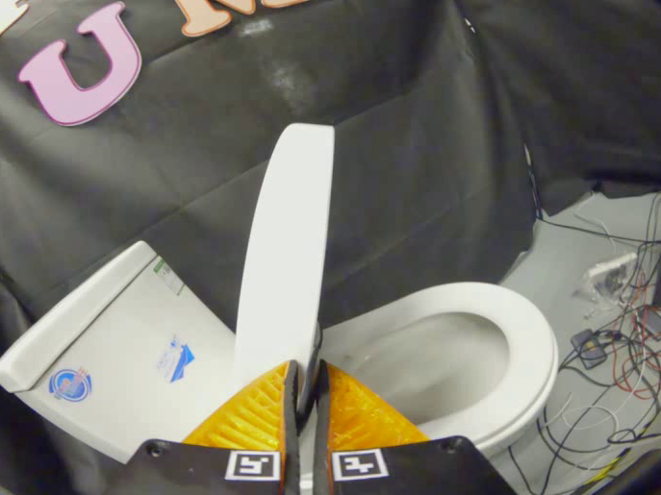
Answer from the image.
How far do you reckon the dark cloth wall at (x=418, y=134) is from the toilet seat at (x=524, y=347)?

0.642 m

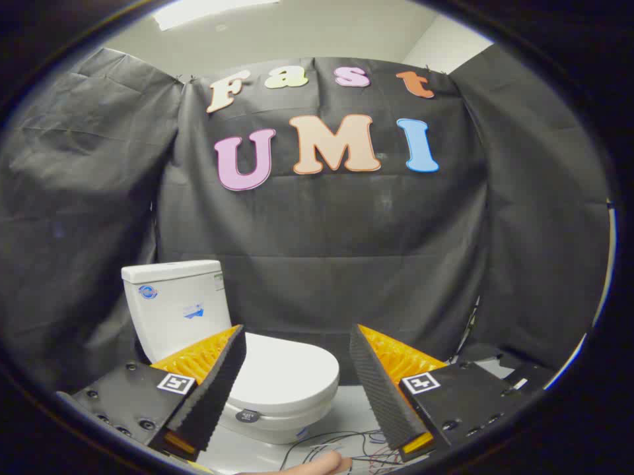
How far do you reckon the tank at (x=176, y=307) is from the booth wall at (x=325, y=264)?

0.564 m

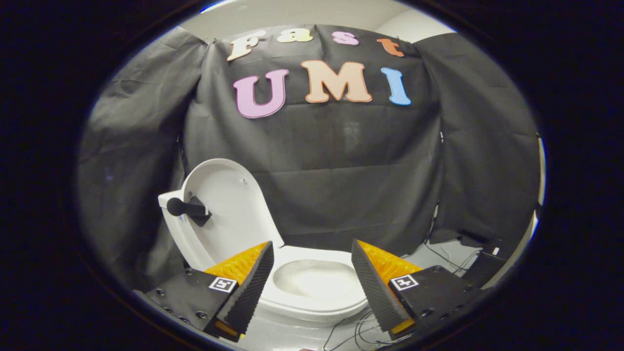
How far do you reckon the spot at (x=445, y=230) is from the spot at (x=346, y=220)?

0.863 m

